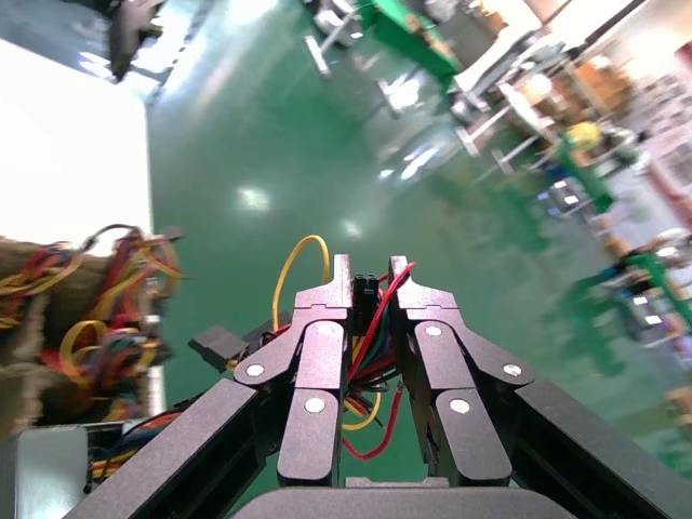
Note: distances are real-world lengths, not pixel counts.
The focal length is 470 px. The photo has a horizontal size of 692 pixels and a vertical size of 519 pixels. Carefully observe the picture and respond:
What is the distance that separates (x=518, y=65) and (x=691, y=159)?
6.861ft

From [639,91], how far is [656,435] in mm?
3634

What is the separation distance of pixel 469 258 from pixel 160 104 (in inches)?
89.04

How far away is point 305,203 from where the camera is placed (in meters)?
2.353

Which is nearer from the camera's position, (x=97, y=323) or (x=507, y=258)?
(x=97, y=323)

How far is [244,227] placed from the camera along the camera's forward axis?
77.14 inches

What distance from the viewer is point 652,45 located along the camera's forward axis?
5.154 metres

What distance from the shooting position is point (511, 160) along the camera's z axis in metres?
5.617

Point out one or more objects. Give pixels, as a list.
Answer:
- wires (369, 323)

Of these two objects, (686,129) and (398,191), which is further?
(686,129)

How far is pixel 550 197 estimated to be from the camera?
5.575 m

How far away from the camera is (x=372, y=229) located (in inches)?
104.85

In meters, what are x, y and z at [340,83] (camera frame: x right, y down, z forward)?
(-0.046, -1.325, 3.567)

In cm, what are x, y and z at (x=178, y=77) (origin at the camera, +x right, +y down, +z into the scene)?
(-79.1, -86.3, 222.1)

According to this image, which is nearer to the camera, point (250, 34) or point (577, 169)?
point (250, 34)

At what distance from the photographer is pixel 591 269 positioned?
18.304 feet

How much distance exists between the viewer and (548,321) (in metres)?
3.769

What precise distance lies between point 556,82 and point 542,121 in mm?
650
